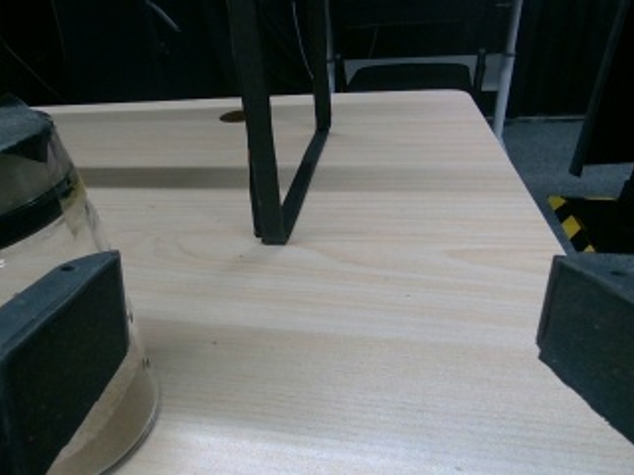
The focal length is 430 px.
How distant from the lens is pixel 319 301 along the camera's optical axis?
0.202 meters

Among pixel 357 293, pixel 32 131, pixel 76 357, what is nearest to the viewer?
pixel 76 357

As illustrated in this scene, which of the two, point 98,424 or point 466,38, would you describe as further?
point 466,38

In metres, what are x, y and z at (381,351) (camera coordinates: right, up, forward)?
(0.025, -0.046, 0.174)

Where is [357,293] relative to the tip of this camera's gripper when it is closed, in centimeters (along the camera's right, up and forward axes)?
(1.7, -2.0, 9.3)

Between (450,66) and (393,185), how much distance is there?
142.7 cm

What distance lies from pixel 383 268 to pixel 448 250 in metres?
0.039

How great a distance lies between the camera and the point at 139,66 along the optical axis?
164.1 cm

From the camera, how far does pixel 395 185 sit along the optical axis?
0.304m

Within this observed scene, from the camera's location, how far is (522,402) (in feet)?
0.498

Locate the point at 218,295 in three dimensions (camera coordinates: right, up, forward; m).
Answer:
(-0.048, -0.029, 0.209)

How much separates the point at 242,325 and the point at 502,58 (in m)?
1.889

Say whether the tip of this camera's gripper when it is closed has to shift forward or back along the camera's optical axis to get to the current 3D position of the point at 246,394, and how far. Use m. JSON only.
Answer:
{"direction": "forward", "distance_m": 0.046}

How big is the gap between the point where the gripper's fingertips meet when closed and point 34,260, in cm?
7.0

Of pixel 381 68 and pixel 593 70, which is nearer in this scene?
pixel 381 68

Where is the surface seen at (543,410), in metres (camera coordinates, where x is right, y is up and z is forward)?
(0.076, -0.059, 0.149)

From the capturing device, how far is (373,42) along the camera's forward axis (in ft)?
6.141

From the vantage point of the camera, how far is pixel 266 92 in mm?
198

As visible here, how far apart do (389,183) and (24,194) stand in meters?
0.245

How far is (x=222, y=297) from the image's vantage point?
0.681ft

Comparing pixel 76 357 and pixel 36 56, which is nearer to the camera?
pixel 76 357

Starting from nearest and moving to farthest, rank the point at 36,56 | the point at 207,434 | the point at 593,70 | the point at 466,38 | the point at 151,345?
1. the point at 207,434
2. the point at 151,345
3. the point at 36,56
4. the point at 466,38
5. the point at 593,70

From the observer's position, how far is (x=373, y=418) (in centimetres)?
14.9

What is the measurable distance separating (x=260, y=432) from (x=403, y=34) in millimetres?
1955

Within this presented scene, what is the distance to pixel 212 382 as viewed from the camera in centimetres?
16.4

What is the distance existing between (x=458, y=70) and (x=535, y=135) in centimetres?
70.4

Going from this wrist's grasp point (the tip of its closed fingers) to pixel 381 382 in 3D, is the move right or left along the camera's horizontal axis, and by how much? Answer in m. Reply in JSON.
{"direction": "right", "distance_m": 0.022}
